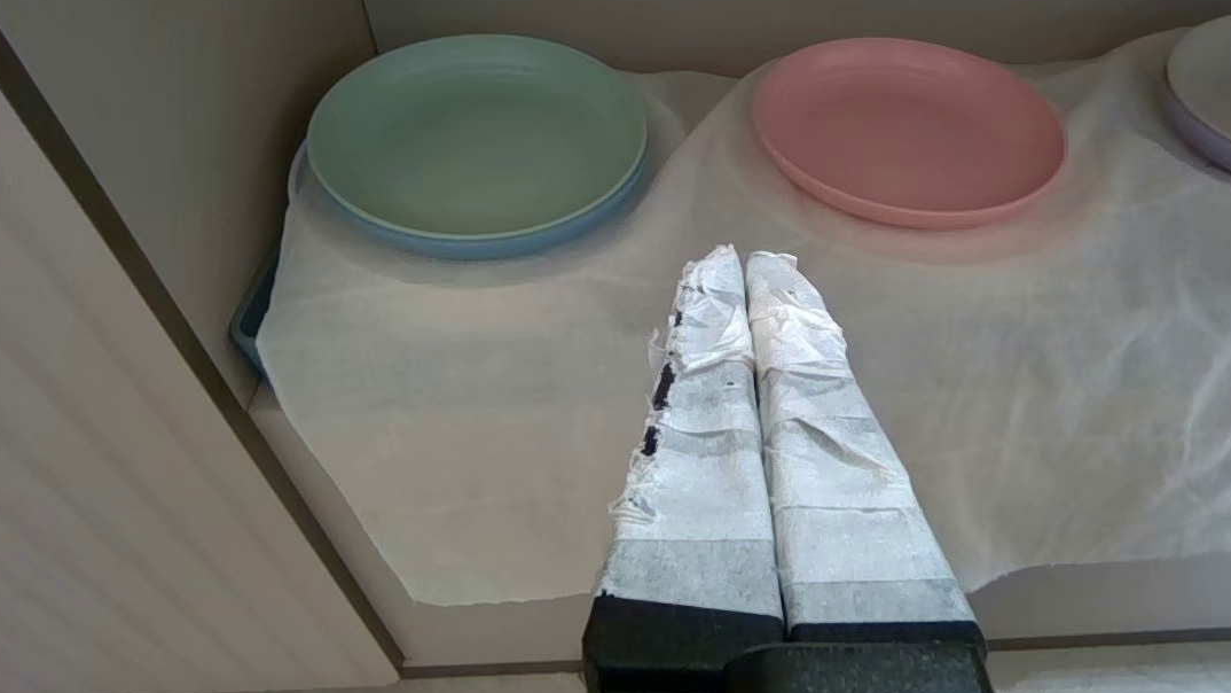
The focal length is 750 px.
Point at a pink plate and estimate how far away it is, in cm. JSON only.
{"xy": [906, 131], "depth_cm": 49.6}
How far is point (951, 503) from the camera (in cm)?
44.2
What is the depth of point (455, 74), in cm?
50.3
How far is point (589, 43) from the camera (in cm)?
62.9
